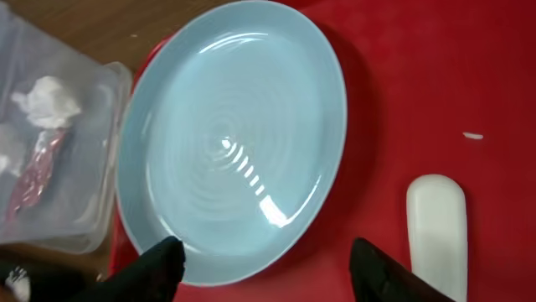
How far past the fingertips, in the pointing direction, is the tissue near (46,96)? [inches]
Roughly 8.5 inches ahead of the tips.
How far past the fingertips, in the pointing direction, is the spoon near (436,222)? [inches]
Roughly 0.8 inches ahead of the tips.
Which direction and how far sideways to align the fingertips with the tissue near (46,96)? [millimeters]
About 239 millimeters to the left, I think.
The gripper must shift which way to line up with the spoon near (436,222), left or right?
Right.
